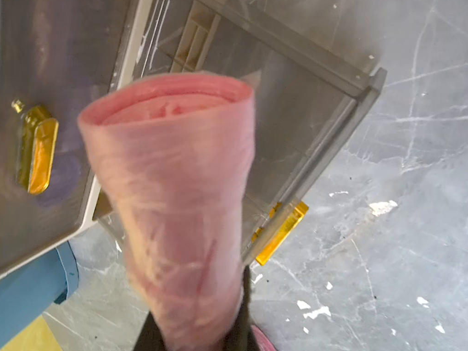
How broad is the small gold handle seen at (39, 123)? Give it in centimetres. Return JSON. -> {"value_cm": 1.7}
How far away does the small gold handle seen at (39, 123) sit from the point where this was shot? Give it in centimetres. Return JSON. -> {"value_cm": 15.3}
